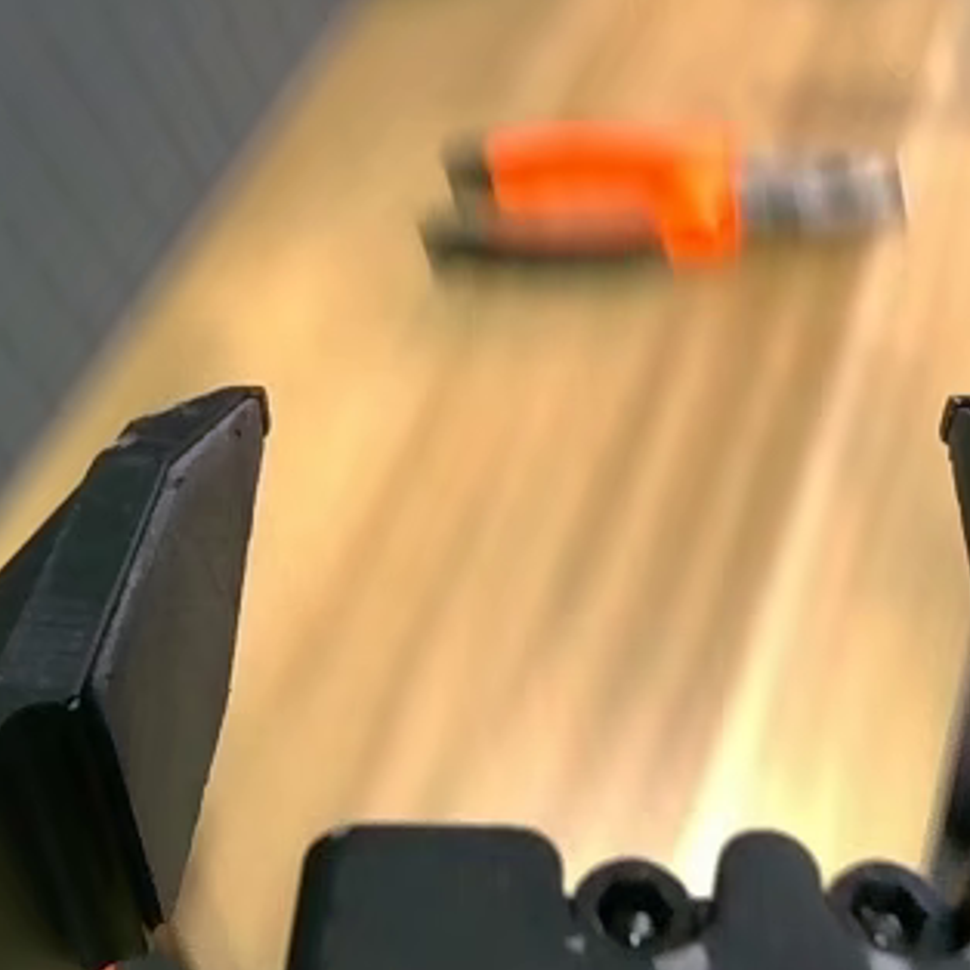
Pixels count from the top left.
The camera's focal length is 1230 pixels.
The span of the pliers at column 548, row 196 along its longest direction is 0.150 metres.
